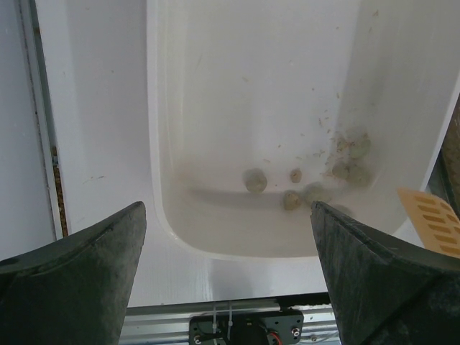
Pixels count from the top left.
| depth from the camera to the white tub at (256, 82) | 36 centimetres |
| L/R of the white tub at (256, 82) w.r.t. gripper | Right |
